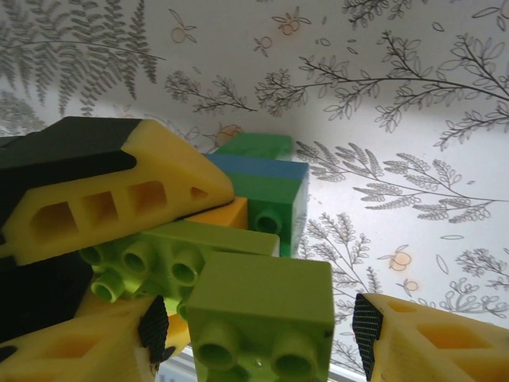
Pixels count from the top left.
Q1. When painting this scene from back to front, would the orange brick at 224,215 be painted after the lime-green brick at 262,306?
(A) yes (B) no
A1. (B)

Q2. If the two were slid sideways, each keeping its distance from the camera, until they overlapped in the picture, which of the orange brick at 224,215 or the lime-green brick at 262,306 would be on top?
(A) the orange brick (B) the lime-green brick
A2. (B)

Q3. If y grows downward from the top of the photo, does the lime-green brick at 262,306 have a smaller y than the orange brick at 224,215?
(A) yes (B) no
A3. (B)

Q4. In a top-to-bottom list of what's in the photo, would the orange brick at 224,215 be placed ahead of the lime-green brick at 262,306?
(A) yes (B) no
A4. (A)

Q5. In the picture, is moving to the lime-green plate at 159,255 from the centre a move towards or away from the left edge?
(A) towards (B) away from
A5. (A)

